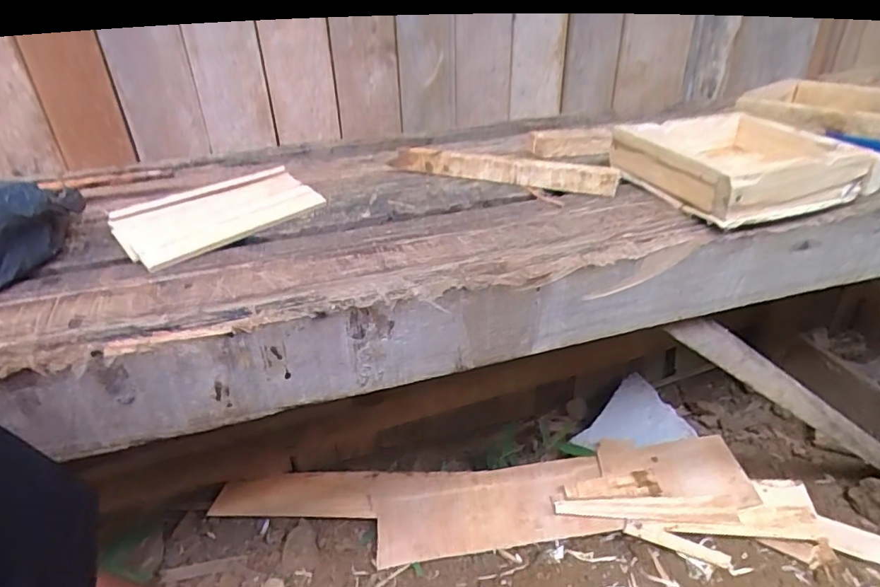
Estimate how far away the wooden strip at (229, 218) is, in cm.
44.4
